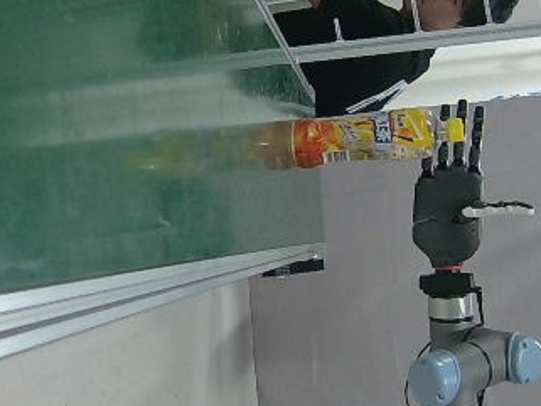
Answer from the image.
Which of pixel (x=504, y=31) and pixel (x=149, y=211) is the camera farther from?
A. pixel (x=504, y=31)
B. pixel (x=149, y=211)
A
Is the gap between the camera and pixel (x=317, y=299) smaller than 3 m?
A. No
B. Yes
B
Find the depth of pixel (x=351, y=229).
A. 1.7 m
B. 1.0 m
A
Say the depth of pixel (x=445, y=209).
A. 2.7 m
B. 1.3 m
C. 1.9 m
B
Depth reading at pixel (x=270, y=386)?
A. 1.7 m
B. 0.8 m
A
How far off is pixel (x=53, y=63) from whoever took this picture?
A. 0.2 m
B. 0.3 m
B
